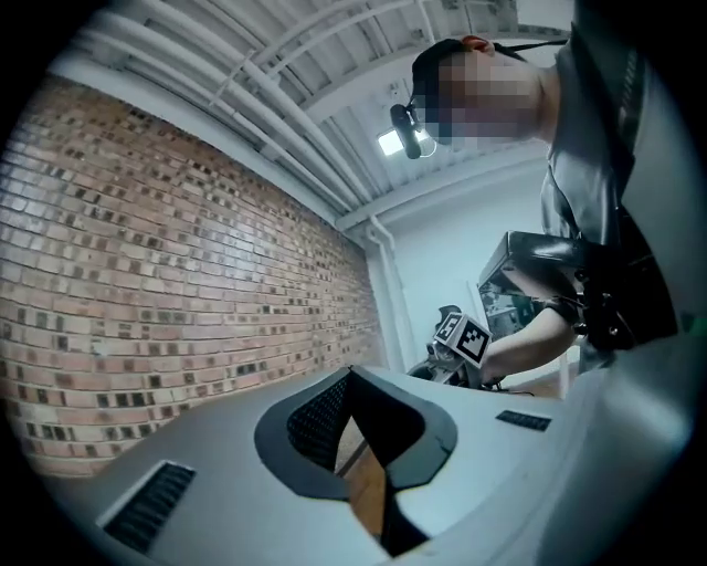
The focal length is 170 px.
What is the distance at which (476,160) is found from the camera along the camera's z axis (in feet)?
4.692

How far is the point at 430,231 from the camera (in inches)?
83.28

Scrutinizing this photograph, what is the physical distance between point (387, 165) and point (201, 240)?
200.8 cm

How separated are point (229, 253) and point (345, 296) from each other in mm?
1137

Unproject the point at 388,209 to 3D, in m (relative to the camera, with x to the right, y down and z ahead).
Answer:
(0.420, -0.859, 1.918)

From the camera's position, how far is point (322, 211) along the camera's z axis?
1.787 meters

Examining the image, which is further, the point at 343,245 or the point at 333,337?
the point at 343,245

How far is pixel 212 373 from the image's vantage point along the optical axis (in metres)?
0.531

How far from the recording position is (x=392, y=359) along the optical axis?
210.6 cm

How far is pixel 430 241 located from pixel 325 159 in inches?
63.92

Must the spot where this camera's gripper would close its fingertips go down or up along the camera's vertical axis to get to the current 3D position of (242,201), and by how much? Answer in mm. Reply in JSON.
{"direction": "up", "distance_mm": 561}

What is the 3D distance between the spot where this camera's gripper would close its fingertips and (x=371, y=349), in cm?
190.2

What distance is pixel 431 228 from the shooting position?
6.934 ft

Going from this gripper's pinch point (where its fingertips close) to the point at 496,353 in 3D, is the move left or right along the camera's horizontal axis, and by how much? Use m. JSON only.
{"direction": "right", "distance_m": 0.235}

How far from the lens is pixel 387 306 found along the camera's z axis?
228.9cm

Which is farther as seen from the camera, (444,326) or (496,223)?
(496,223)

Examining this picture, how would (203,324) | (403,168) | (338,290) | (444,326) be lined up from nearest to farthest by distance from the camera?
1. (444,326)
2. (203,324)
3. (338,290)
4. (403,168)

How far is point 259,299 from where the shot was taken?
0.863 metres

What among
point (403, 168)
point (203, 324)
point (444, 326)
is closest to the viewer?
point (444, 326)

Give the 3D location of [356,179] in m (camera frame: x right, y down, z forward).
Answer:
(0.026, -1.024, 1.552)

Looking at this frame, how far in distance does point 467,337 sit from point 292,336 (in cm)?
98.0

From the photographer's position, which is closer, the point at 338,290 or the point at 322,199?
the point at 338,290

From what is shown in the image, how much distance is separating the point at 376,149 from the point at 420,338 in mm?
2293

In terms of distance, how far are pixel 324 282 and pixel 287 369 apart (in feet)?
2.583

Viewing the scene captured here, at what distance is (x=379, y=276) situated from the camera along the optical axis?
2431 mm

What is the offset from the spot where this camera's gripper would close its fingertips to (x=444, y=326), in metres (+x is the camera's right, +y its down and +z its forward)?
(0.160, 0.033, 0.170)

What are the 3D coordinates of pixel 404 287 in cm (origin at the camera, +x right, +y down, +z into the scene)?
(67.4, 10.5, 214.1)
